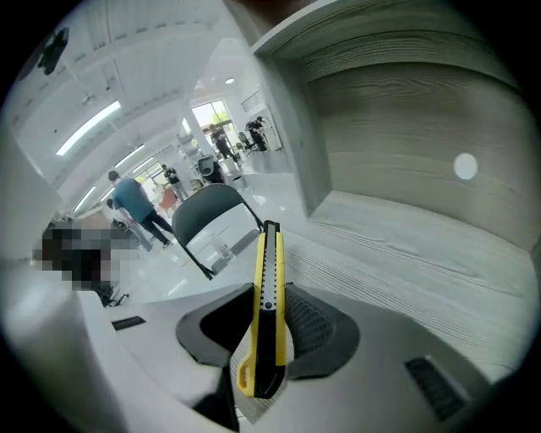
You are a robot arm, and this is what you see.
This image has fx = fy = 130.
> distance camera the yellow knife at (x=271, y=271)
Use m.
0.111 meters
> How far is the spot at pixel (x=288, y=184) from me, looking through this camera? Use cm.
204.5 centimeters
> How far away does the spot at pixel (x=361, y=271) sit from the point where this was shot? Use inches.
6.1 inches
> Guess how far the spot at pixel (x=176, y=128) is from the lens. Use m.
2.750 meters
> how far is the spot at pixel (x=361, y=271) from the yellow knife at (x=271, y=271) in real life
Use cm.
14.0 centimeters
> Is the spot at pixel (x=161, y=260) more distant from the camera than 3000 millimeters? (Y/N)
N
